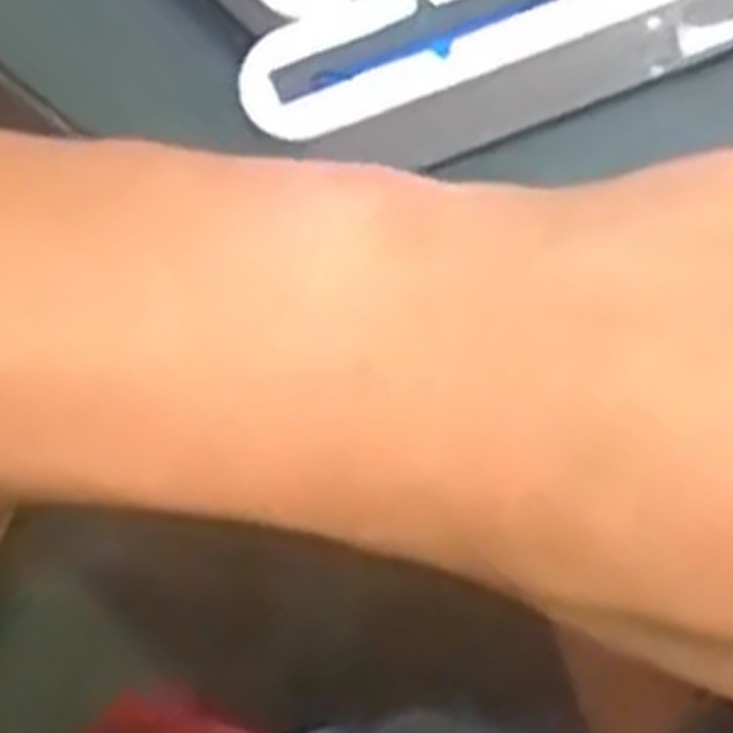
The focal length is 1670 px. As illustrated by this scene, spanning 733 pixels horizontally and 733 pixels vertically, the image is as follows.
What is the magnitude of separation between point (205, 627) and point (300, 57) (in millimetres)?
816

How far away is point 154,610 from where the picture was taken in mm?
1095

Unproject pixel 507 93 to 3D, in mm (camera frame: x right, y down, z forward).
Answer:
(27, -53, 321)

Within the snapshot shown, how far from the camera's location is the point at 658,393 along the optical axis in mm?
238

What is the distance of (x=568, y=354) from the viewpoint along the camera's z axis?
0.244 m

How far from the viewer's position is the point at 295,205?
25.9cm

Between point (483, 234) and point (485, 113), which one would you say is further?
point (485, 113)

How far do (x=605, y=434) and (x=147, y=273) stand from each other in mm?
71

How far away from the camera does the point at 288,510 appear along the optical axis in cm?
25.2

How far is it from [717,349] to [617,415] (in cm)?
1.7

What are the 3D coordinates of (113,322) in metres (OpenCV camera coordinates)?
(-0.036, -0.007, 0.249)

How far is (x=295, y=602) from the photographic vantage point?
1116 mm

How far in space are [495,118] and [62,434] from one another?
11.7 centimetres

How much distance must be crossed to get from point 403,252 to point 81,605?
854 mm

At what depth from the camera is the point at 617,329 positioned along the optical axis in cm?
24.4

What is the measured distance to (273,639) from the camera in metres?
1.118

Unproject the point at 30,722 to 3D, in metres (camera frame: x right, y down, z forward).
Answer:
(-0.200, 0.212, 1.071)

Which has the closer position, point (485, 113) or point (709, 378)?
point (709, 378)

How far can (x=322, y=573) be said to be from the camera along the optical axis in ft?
3.678

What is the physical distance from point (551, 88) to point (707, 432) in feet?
0.377
